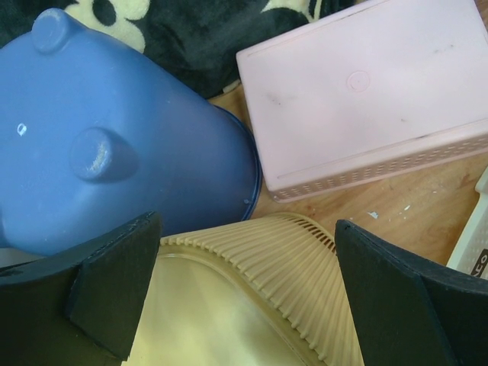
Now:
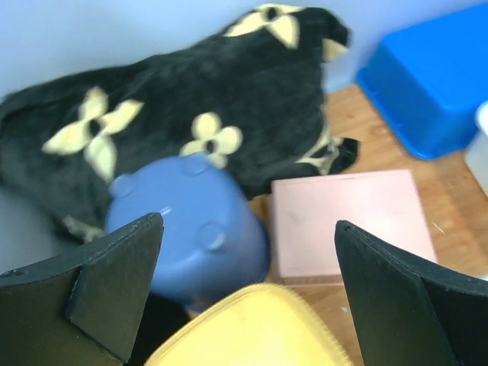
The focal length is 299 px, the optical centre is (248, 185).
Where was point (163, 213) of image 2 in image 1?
[18, 133]
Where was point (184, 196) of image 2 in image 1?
[43, 95]
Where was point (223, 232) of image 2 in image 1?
[106, 139]
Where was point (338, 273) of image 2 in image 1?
[354, 168]
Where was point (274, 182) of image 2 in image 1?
[238, 55]
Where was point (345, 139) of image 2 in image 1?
out of view
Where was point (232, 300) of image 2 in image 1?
hidden
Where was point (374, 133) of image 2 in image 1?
out of view
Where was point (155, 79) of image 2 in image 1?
out of view
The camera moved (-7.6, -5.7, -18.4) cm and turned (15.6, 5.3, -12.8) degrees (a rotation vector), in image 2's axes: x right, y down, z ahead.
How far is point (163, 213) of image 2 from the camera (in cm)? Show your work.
Match in image 1: (18, 133)
Lens distortion: small
Without the rotation = (18, 133) rotated by (-15.6, -5.3, 12.8) degrees = (-11, 159)
Parallax in x = -11 - 163 = -174 px
Pixels from centre = -11 - 248 = -259 px
Depth = (focal length × move right - pixels from centre × move ahead) / parallax = (299 × (-7.6) - (-259) × (-18.4)) / (-174) = (-2272.4 - 4765.6) / (-174) = -7038 / (-174) = 40.4 cm
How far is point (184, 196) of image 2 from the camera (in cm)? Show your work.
Match in image 1: (43, 95)
Lens distortion: small
Without the rotation = (43, 95) rotated by (-15.6, -5.3, 12.8) degrees = (32, 130)
Parallax in x = 32 - 184 = -152 px
Pixels from centre = 32 - 248 = -216 px
Depth = (focal length × move right - pixels from centre × move ahead) / parallax = (299 × (-7.6) - (-216) × (-18.4)) / (-152) = (-2272.4 - 3974.4) / (-152) = -6246.8 / (-152) = 41.1 cm
